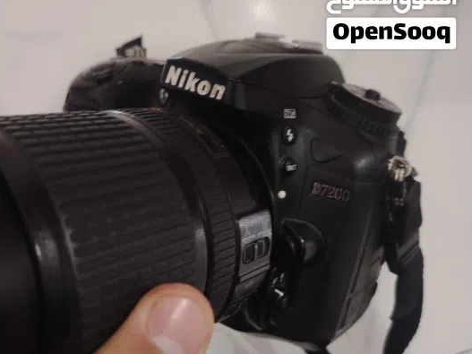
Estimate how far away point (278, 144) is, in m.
0.179
